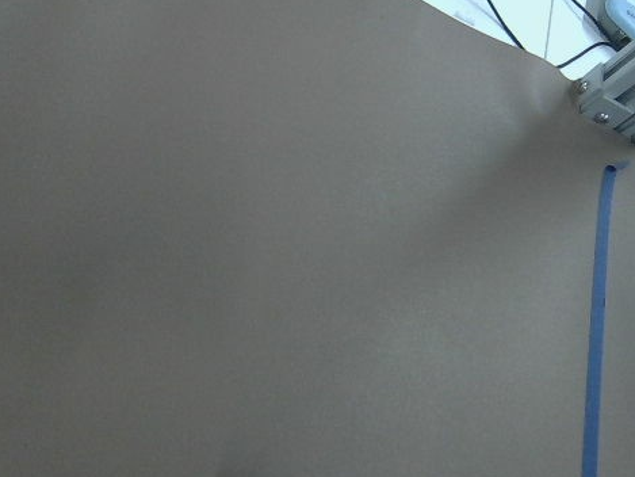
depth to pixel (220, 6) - 365 millimetres
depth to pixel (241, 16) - 368 millimetres
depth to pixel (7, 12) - 316 millimetres
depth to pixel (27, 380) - 260 millimetres
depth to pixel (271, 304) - 307 millimetres
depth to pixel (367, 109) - 375 millimetres
